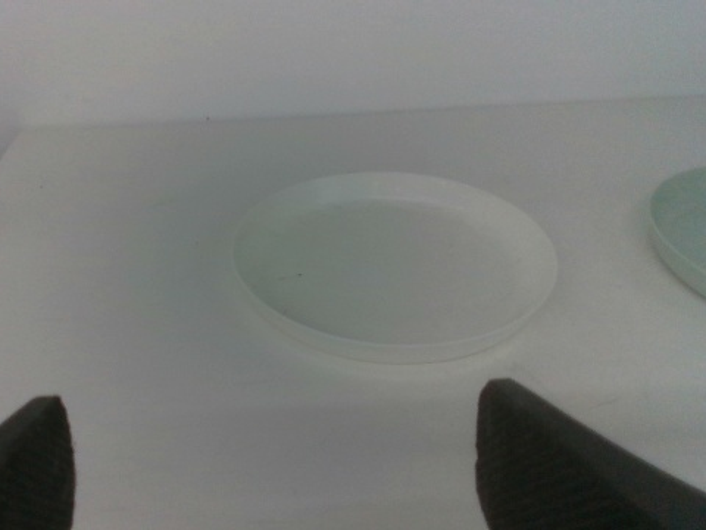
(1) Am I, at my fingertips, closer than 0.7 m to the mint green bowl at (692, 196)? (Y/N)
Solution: Y
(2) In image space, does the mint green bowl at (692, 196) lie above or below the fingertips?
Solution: above
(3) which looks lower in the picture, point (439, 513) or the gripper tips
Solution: point (439, 513)
